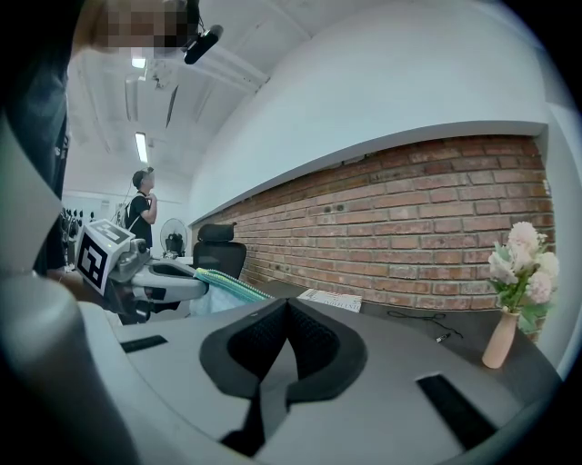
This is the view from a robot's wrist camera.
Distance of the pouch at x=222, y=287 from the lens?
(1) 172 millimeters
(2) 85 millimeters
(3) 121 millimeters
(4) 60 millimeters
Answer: (1)
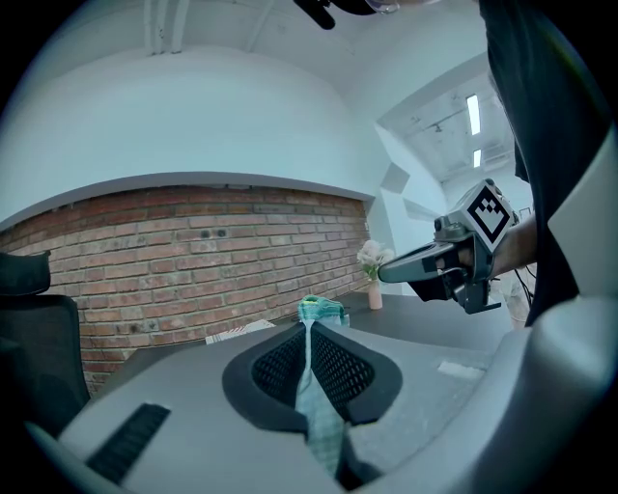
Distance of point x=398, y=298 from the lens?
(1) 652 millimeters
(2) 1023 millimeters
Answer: (1)
